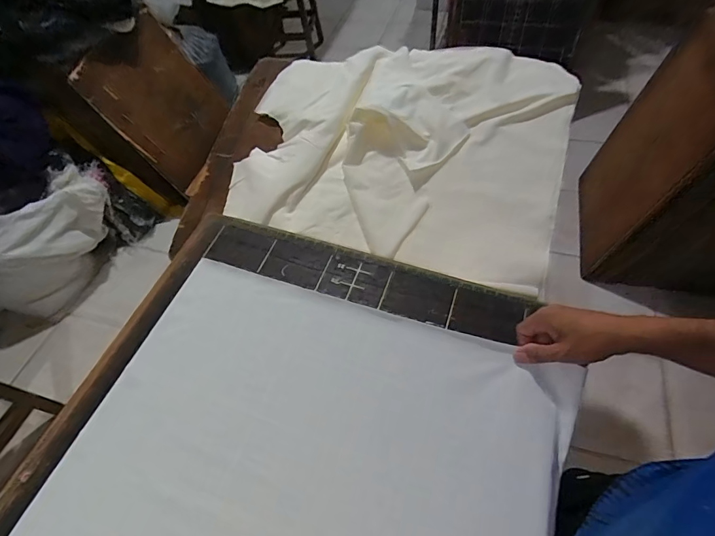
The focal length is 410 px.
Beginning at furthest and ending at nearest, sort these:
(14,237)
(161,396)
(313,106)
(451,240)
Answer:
1. (14,237)
2. (313,106)
3. (451,240)
4. (161,396)

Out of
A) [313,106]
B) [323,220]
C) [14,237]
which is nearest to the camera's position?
[323,220]

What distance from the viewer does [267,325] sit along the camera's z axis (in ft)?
1.919

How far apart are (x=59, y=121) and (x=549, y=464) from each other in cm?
216.9

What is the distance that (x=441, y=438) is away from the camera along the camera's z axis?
511 millimetres

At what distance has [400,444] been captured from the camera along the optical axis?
1.675ft

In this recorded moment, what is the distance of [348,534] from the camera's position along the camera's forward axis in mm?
460

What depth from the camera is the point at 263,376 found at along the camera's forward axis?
553 millimetres

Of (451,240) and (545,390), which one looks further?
(451,240)

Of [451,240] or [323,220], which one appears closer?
[451,240]

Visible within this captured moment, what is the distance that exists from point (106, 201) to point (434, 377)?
5.684 feet

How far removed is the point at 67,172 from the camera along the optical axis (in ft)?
5.454

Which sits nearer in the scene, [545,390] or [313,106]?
[545,390]

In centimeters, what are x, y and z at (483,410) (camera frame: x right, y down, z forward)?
(16.0, 18.1, 51.7)

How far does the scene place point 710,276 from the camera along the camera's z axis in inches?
64.11

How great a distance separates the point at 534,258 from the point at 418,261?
22.2cm

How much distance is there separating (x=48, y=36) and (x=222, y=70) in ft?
3.819

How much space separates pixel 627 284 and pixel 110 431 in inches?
74.76

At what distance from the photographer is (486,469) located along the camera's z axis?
1.602 ft

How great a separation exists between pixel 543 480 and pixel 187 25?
8.588 feet

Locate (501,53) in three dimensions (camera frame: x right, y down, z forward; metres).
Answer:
(0.329, -0.489, 0.932)

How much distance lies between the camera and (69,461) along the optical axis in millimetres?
497

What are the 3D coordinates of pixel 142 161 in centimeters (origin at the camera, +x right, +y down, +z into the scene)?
(-98.6, -49.0, 187.1)
